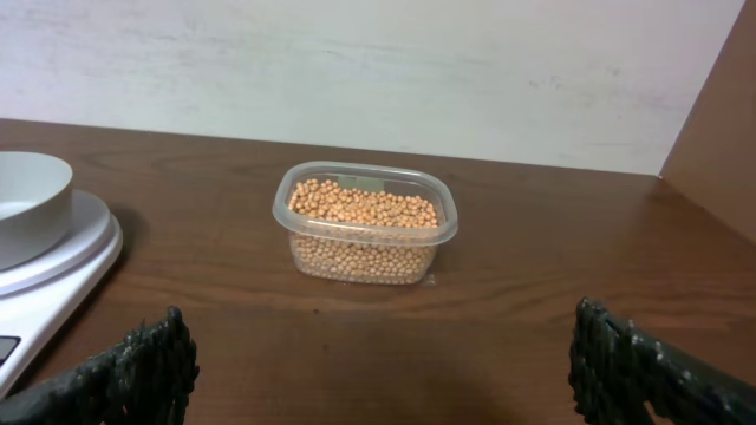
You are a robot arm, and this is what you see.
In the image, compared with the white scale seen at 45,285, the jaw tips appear lower.
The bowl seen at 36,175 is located 14.2 inches from the end effector's fingertips.
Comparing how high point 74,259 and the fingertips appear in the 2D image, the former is higher.
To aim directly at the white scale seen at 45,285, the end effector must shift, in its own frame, down.
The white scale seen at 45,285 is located 11.8 inches from the end effector's fingertips.
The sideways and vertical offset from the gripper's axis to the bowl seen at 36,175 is 11.0 inches left and 1.3 inches down.
